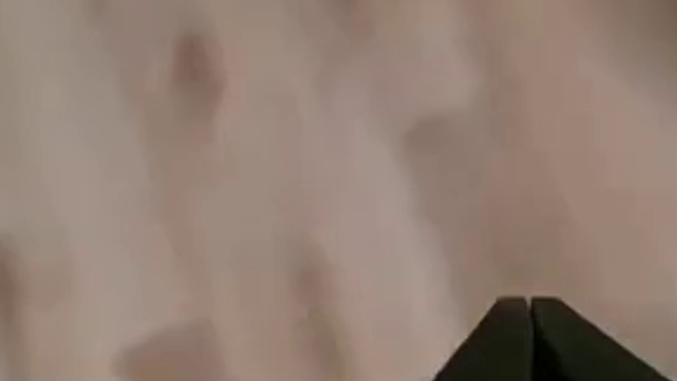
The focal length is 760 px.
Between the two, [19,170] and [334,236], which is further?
[19,170]

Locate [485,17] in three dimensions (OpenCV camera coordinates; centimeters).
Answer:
(6.2, -7.2, 31.3)

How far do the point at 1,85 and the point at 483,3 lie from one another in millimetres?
209

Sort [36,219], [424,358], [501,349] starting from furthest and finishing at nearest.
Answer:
1. [36,219]
2. [424,358]
3. [501,349]

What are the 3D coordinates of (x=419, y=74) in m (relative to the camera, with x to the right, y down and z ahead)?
(0.034, -0.048, 0.315)

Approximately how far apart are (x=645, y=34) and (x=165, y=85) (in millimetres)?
201

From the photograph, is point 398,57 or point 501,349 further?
point 398,57

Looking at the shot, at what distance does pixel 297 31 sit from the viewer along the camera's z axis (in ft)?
1.079

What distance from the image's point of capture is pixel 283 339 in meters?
0.306

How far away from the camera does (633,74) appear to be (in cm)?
29.6

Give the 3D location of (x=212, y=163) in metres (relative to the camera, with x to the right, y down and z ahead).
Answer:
(-0.050, -0.011, 0.325)

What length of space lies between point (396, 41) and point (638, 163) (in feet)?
0.366

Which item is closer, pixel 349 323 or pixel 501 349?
pixel 501 349

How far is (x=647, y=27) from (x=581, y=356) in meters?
0.255

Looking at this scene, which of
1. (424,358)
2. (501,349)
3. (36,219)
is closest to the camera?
(501,349)

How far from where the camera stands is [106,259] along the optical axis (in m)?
0.327

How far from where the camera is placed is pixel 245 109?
1.073ft

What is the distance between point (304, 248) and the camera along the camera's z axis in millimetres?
311

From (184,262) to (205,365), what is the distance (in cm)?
4.2

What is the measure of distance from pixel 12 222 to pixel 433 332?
18.0cm

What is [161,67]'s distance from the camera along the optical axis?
1.109ft

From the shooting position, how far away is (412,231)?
303mm

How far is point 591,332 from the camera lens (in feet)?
0.291
